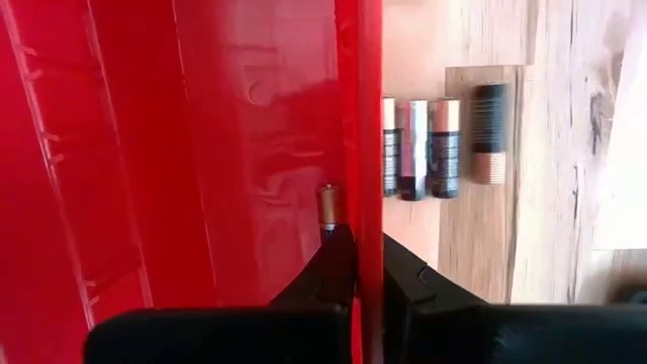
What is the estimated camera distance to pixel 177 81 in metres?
0.163

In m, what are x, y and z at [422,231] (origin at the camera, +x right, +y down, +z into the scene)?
(0.051, 0.027, 0.182)

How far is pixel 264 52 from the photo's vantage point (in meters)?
0.160

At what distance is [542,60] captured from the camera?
0.531ft

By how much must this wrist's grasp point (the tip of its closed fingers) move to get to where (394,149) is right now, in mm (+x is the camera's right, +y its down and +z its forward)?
(23, -36, 61)

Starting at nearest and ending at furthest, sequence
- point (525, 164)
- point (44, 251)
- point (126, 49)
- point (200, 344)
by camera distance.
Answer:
point (200, 344) → point (44, 251) → point (126, 49) → point (525, 164)

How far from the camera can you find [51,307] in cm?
12.2

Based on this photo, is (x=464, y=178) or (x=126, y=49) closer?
(x=126, y=49)

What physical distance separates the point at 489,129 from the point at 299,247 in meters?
0.118

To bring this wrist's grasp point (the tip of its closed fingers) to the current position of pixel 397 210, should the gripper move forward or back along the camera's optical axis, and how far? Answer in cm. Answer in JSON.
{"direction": "forward", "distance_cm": 7.0}

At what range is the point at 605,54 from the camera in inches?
6.34

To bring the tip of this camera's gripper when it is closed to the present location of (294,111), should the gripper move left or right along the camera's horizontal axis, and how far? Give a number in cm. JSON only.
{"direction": "left", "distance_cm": 2.8}

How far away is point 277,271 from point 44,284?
0.100 meters

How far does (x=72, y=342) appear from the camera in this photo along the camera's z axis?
0.417 ft

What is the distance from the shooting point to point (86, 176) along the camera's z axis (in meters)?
0.136

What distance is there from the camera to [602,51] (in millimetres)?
161

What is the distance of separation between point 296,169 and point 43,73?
10.9cm

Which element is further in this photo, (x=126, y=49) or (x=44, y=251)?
(x=126, y=49)

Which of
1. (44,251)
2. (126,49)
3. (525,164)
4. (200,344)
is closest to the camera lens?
(200,344)

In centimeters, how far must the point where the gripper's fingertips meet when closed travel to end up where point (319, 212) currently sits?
6.4

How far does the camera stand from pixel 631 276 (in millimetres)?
188

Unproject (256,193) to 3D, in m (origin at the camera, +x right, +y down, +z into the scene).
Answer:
(-0.039, 0.006, 0.176)

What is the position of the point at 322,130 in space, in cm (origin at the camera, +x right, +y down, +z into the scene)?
(-0.4, -2.6, 16.6)

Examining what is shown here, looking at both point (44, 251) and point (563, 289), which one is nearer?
point (44, 251)

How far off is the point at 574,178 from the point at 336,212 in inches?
5.10

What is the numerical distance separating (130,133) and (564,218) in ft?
0.749

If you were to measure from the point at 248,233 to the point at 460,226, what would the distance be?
117mm
